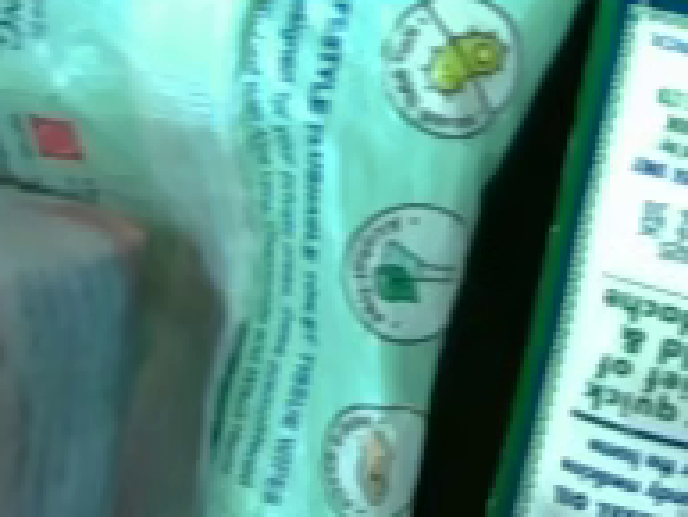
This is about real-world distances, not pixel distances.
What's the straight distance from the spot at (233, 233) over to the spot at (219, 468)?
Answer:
2.5 centimeters or so.
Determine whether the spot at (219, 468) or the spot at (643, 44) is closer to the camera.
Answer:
the spot at (643, 44)
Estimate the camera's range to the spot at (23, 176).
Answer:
About 12.8 centimeters from the camera.
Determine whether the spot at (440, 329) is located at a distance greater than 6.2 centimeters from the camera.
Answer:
Yes.
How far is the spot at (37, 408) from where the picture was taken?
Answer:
The depth is 11.2 centimeters.
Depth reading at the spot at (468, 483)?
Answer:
About 13.0 centimeters from the camera.
